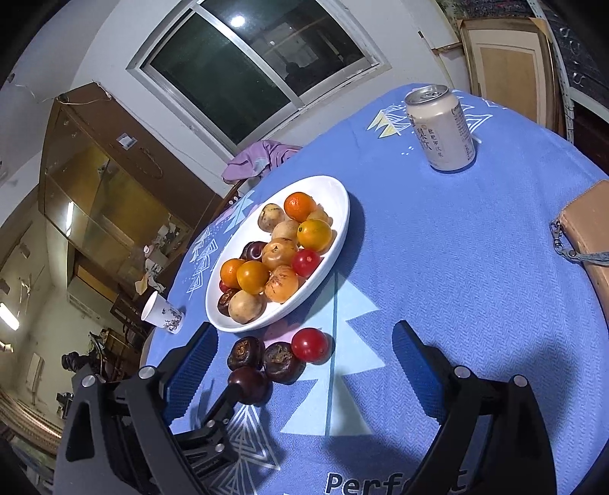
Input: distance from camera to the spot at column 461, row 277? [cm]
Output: 15.4cm
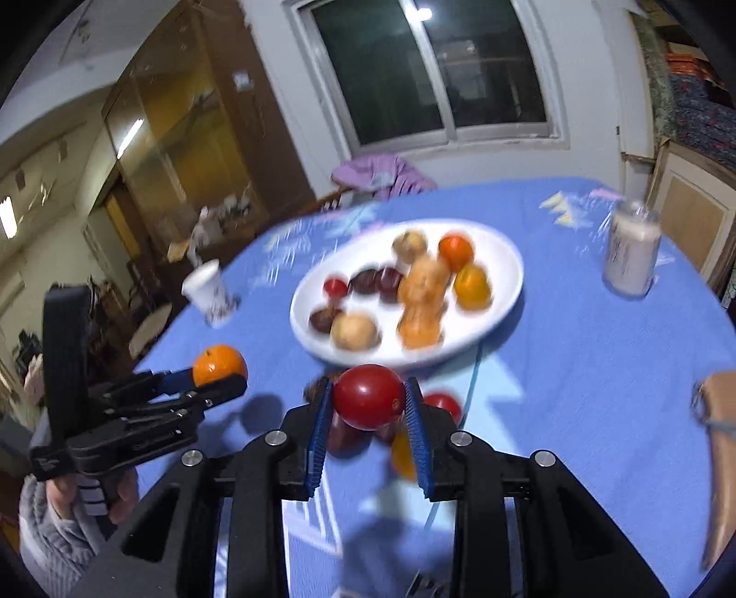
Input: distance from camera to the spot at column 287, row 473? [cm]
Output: 6.6cm
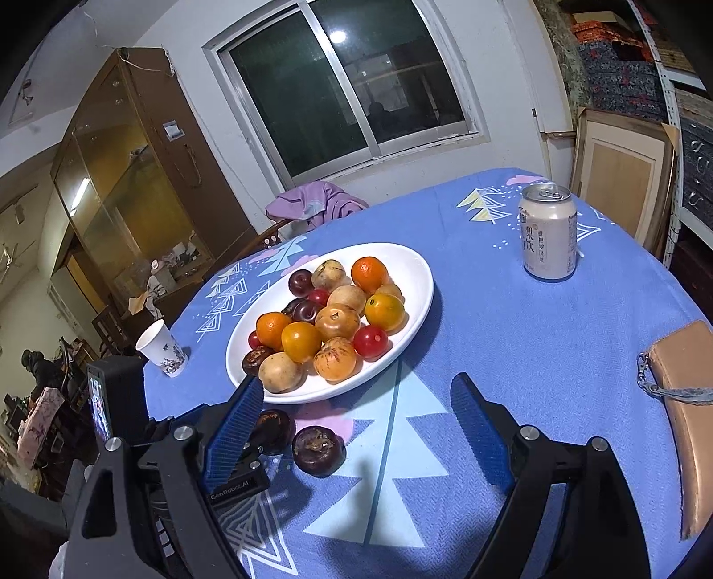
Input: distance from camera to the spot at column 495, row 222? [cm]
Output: 36.3cm
